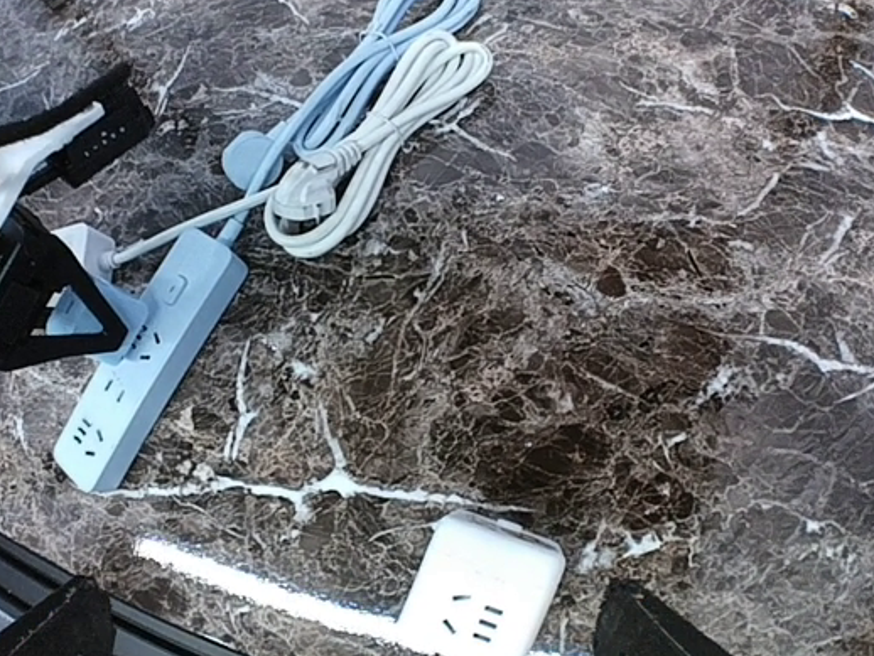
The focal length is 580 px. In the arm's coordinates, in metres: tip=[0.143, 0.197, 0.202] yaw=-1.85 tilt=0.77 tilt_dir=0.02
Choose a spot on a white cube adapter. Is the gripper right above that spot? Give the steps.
White cube adapter: at (480, 596)
Going straight down, the gripper lands at: (453, 547)
Gap right in the image ≈ 0.011 m
Gap up in the image ≈ -0.021 m
Image right, in the arm's axes = (cos(yaw), sin(yaw)) = (cos(-1.85), sin(-1.85)) = (-0.276, -0.961)
Image up, in the arm's axes = (-sin(yaw), cos(yaw)) = (0.961, -0.276)
Move = gap right * image right + gap up * image up = 0.011 * (-0.276, -0.961) + (-0.021) * (0.961, -0.276) = (-0.023, -0.005) m
Goal = tip + move = (0.143, 0.197) + (-0.023, -0.005) = (0.120, 0.192) m
Distance to move = sqrt((-0.023)^2 + (-0.005)^2) = 0.024 m
Lined up (within 0.02 m)? 0.024 >= 0.02, so no
